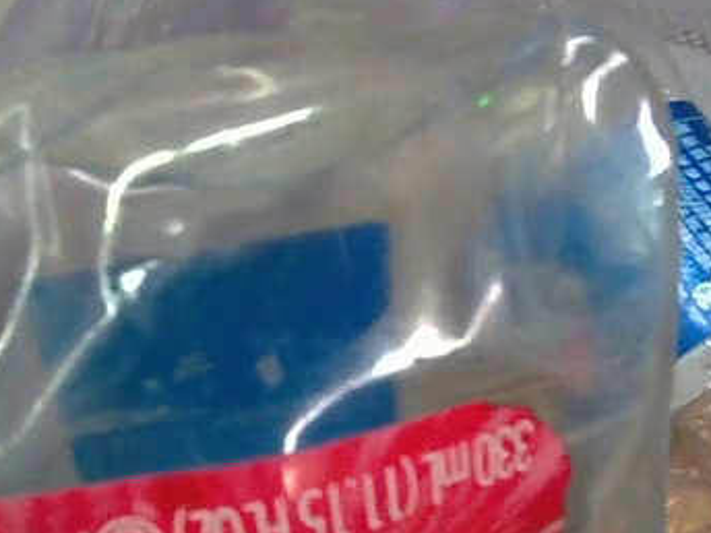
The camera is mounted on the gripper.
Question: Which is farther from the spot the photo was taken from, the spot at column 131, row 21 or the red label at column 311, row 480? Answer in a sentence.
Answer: Comparing the spot at column 131, row 21 with the red label at column 311, row 480, the object at greater depth is the spot at column 131, row 21.

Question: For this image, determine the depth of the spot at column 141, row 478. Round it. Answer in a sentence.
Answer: From where the picture was taken, the spot at column 141, row 478 is about 5 centimetres away.

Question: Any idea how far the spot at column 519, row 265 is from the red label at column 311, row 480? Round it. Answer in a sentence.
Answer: The 3D distance between the spot at column 519, row 265 and the red label at column 311, row 480 comes to 2 centimetres.

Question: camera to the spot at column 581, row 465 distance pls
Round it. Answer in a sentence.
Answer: In camera coordinates, the spot at column 581, row 465 has a depth of 6 centimetres.

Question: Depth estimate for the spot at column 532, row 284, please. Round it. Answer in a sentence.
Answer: The range from the camera to the spot at column 532, row 284 is 6 centimetres.

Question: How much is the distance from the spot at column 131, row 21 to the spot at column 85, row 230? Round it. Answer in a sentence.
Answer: Measured point to point, the spot at column 131, row 21 and the spot at column 85, row 230 are 5 centimetres apart.

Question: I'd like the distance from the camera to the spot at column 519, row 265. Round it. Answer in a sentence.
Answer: The camera sees the spot at column 519, row 265 at a depth of 6 centimetres.

